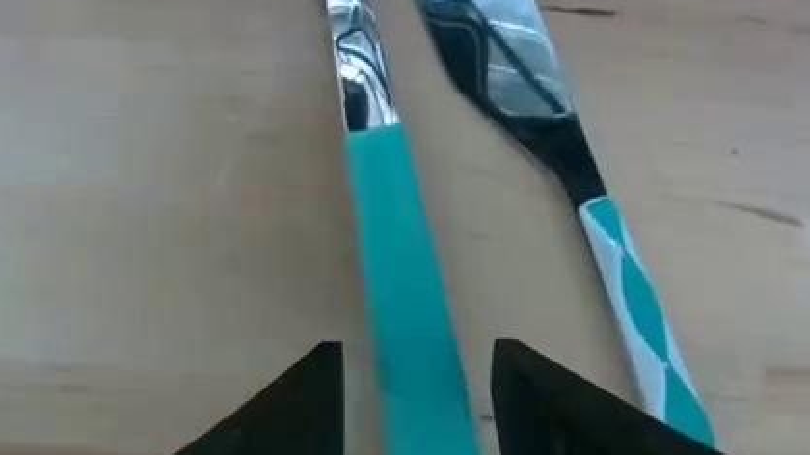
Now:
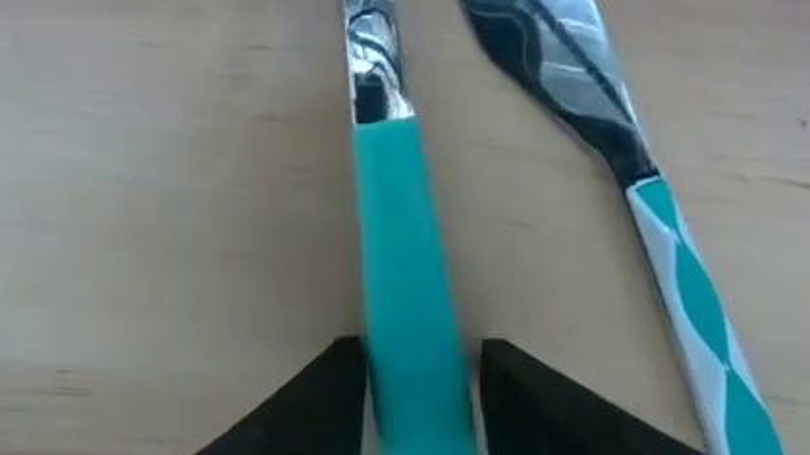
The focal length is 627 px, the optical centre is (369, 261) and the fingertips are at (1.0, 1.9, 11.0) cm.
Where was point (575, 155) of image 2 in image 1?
[531, 175]
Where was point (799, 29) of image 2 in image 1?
[729, 70]
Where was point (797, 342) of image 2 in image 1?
[728, 344]
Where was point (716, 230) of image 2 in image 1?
[657, 245]
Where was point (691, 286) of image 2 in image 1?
[635, 294]
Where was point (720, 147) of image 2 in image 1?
[661, 171]
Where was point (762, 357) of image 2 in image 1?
[698, 358]
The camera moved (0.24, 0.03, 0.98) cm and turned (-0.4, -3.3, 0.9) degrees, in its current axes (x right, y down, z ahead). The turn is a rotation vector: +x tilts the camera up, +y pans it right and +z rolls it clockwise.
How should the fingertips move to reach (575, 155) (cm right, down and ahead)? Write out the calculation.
Same point in image 1: (531, 175)
Lens distortion: small
Without the rotation = (531, 175) rotated by (0.4, 3.3, -0.9) degrees = (569, 166)
Shift in y = 166 − 155 = 11 px
Pixels from centre = 166 − 261 = -95 px
Depth = (focal length × move down − pixels from centre × move ahead) ÷ shift = (627 × 0.03 − (-95) × 0.98) ÷ 11 = (18.81 − (-93.1)) ÷ 11 = 111.91 ÷ 11 = 10.2 cm
Right of the camera = (x − centre x) × depth ÷ focal length = (575 − 369) × 10.2 ÷ 627 = 3.4 cm
Down from the camera = (y − centre y) × depth ÷ focal length = (155 − 261) × 10.2 ÷ 627 = -1.7 cm
Offset = (right, down, depth) − fingertips = (3.4, -1.7, 10.2) − (1.0, 1.9, 11.0) = (2.4, -3.6, -0.8) cm
Would the fingertips close on that exact spot? no
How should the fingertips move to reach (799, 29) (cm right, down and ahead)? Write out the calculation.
Same point in image 1: (729, 70)
Lens distortion: small
Without the rotation = (729, 70) rotated by (0.4, 3.3, -0.9) degrees = (776, 52)
Shift in x = 776 − 799 = -23 px
Pixels from centre = 776 − 369 = 407 px
Depth = (focal length × move right − pixels from centre × move ahead) ÷ shift = (627 × 0.24 − 407 × 0.98) ÷ (-23) = (150.48 − 398.86) ÷ (-23) = -248.38 ÷ (-23) = 10.8 cm
Right of the camera = (x − centre x) × depth ÷ focal length = (799 − 369) × 10.8 ÷ 627 = 7.4 cm
Down from the camera = (y − centre y) × depth ÷ focal length = (29 − 261) × 10.8 ÷ 627 = -4.0 cm
Offset = (right, down, depth) − fingertips = (7.4, -4.0, 10.8) − (1.0, 1.9, 11.0) = (6.4, -5.9, -0.2) cm
Would the fingertips close on that exact spot? no
